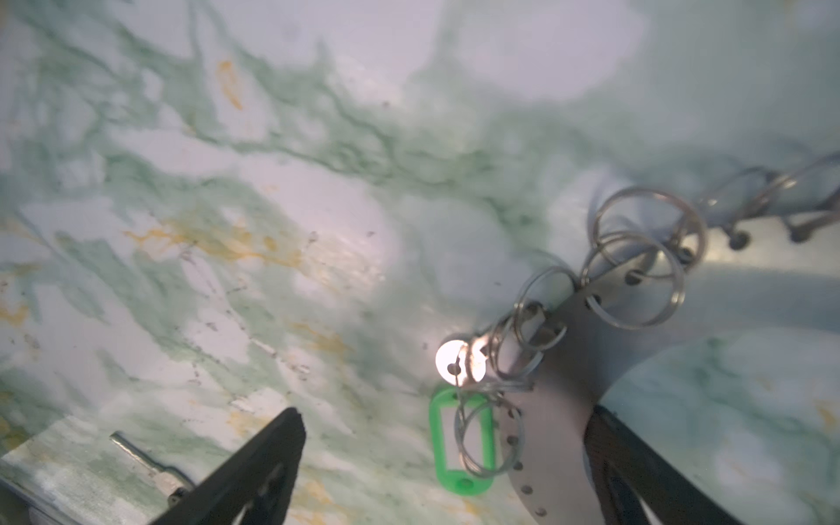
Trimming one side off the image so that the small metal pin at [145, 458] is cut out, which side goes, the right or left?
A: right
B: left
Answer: B: left
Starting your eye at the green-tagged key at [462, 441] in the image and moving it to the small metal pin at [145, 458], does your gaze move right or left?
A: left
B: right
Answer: A: left
